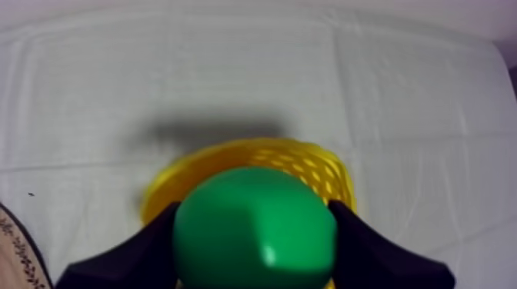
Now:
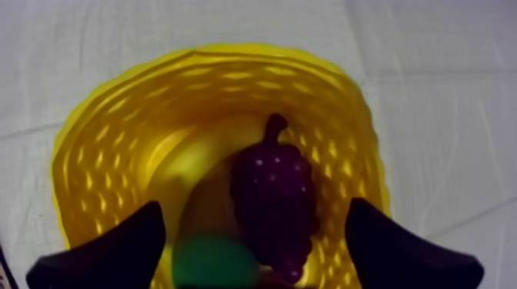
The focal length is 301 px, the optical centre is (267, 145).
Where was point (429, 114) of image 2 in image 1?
[398, 174]
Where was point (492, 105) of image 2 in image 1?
[453, 166]
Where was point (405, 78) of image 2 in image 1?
[382, 145]
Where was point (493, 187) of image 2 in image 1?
[448, 231]
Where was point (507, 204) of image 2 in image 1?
[460, 245]
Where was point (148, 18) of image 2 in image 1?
[188, 82]
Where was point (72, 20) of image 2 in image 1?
[121, 71]
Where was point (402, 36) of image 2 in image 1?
[384, 111]
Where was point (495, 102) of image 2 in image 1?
[456, 163]
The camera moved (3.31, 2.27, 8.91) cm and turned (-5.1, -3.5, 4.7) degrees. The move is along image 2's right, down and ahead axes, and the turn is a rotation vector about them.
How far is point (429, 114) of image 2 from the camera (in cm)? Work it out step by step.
Same point in image 1: (398, 174)
Lens distortion: too large to triangulate
Depth ≈ 28.0 cm
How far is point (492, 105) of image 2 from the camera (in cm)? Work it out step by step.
Same point in image 1: (453, 166)
Lens distortion: too large to triangulate
Depth ≈ 29.8 cm
